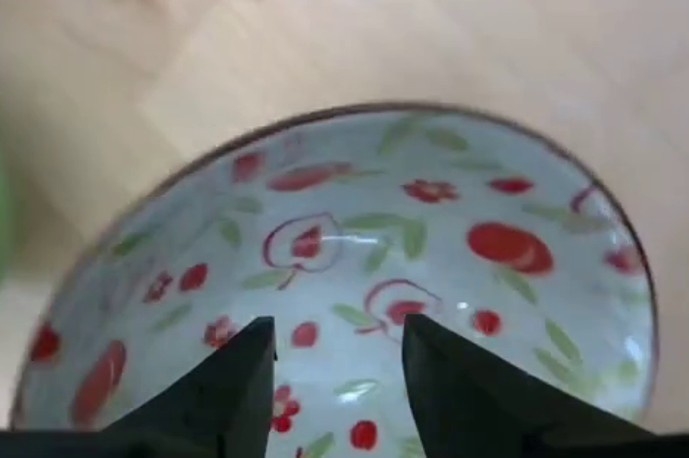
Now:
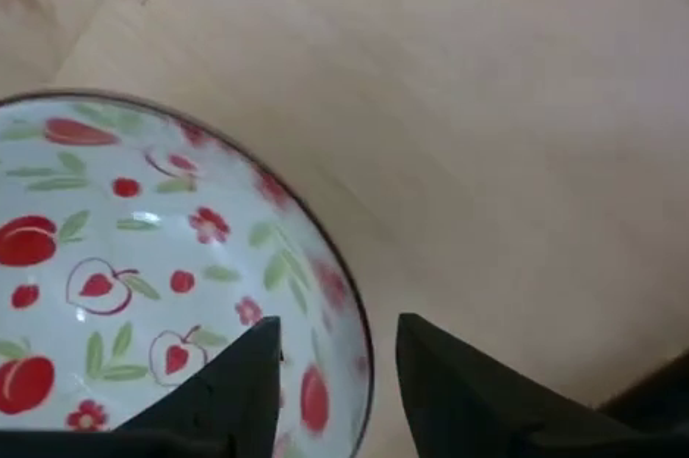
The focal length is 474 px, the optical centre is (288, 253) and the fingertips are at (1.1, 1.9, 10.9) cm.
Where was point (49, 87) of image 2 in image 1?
[153, 83]
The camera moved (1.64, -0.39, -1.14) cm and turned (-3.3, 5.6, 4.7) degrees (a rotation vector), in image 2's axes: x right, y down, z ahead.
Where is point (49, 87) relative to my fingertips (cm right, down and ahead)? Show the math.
In image 1: (153, 83)
Lens distortion: small
With the camera's turn undone = (153, 83) rotated by (3.3, -5.6, -4.7) degrees = (82, 59)
Disparity in x = 82 - 49 = 33 px
Pixels from centre = 82 - 288 = -206 px
Depth = (focal length * move right - pixels from centre * move ahead) / disparity = (474 * 1.64 - (-206) * (-1.14)) / 33 = (777.36 - 234.84) / 33 = 542.52 / 33 = 16.4 cm
Right of the camera = (x - centre x) * depth / focal length = (49 - 288) * 16.4 / 474 = -8.3 cm
Down from the camera = (y - centre y) * depth / focal length = (87 - 253) * 16.4 / 474 = -5.7 cm
Offset = (right, down, depth) - fingertips = (-8.3, -5.7, 16.4) - (1.1, 1.9, 10.9) = (-9.4, -7.6, 5.5) cm
Between the fingers? no
